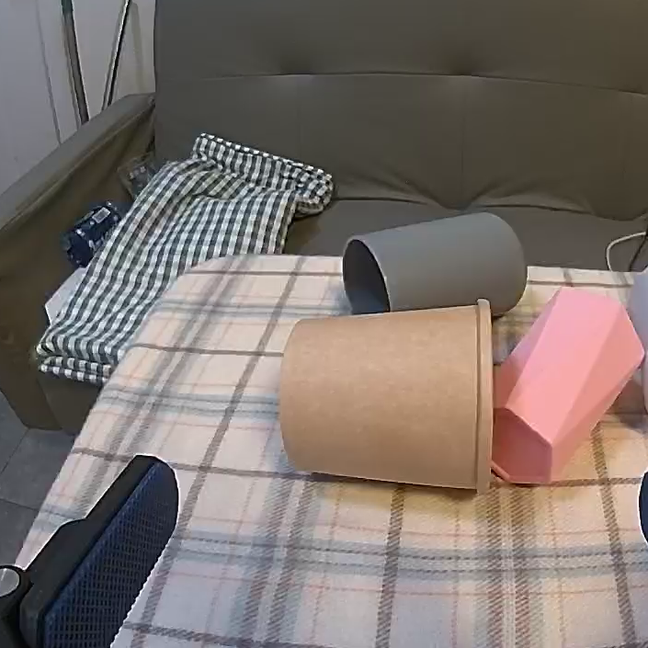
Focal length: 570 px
- How far should the brown paper cup at [389, 396] move left/right, up/down and forward/back, in the camera's frame, to reach where the pale grey cup at [465, 259] is? In inches, please. A rough figure will do.
= right 2, up 2, forward 4
- Would a 5 inches gap between the fingers be too small for the brown paper cup at [389, 396]? Return a boolean.
= False
